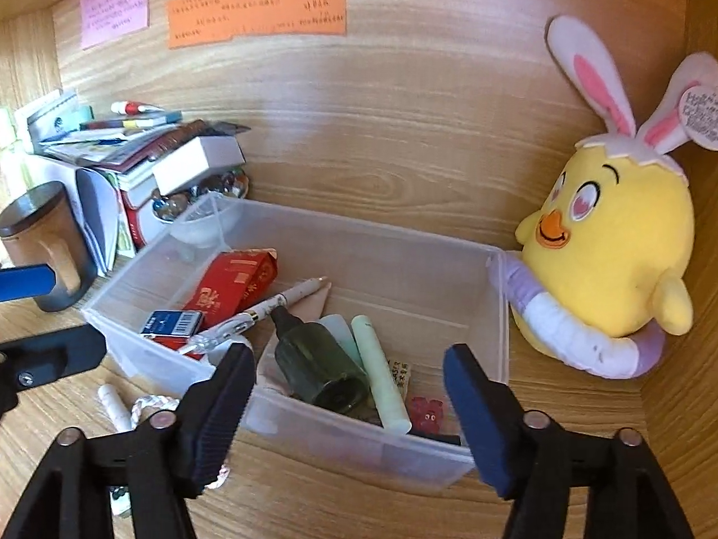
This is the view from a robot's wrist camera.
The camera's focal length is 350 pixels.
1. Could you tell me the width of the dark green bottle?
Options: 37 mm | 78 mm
37 mm
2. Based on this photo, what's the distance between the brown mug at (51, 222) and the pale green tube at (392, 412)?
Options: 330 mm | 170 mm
330 mm
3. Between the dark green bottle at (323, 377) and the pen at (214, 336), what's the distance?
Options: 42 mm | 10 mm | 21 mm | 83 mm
83 mm
